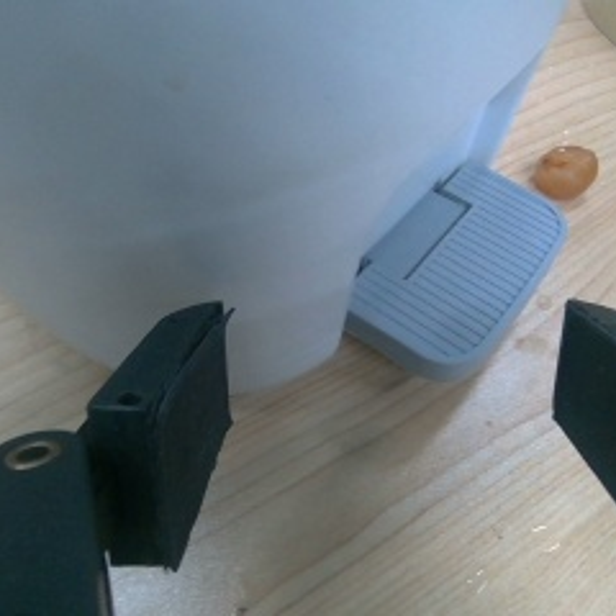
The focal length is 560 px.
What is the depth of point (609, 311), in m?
0.097
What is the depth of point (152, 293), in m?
0.090
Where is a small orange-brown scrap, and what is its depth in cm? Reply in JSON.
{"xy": [568, 170], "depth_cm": 20.0}
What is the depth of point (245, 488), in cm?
14.3
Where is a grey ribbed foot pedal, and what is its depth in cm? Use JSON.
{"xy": [458, 273], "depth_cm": 14.8}
